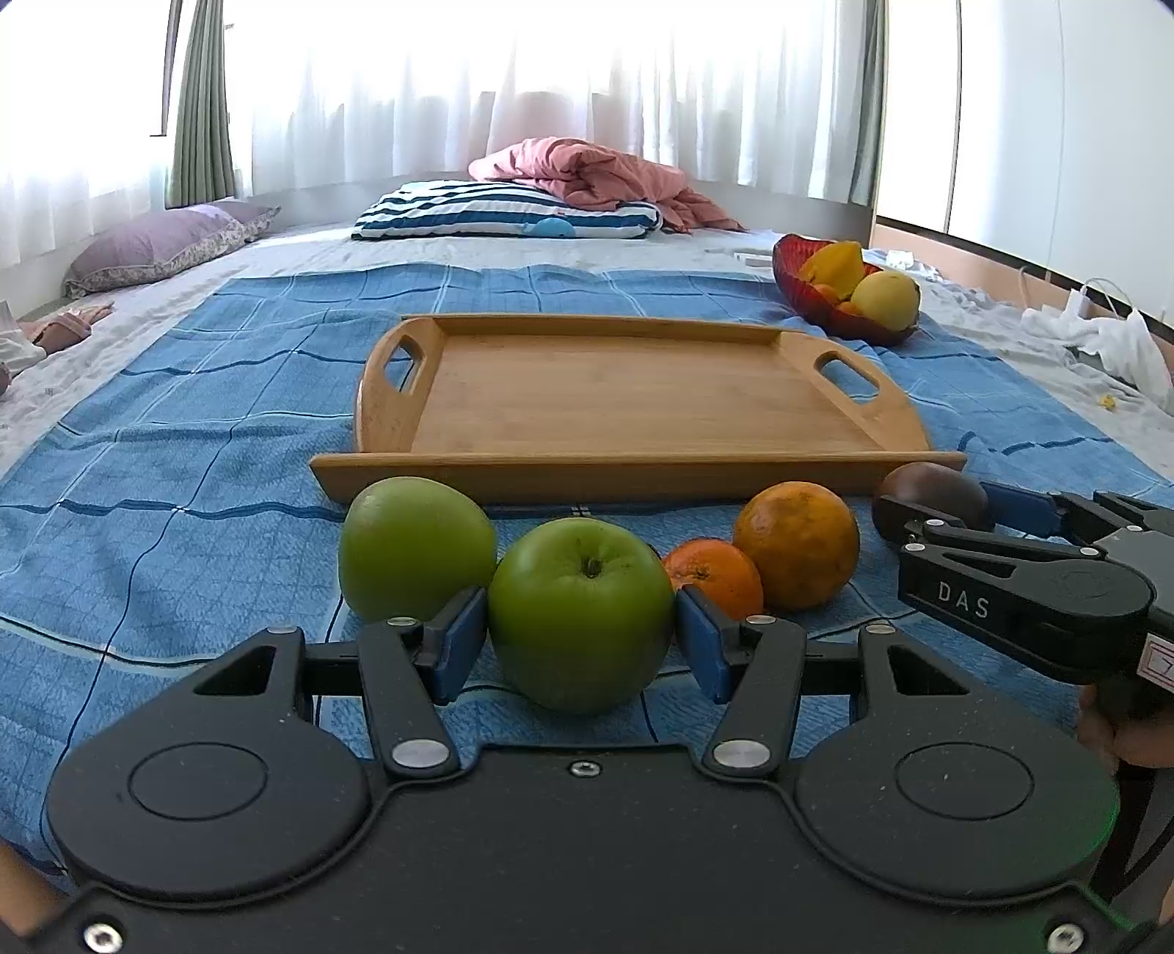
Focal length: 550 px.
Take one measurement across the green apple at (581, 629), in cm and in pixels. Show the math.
Physical size: about 5.4 cm
Edges: (581, 517), (581, 713)
Size in pixels = 713 - 517 = 196 px
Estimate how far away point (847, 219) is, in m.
1.705
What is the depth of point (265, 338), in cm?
43.6
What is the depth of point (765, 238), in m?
1.348
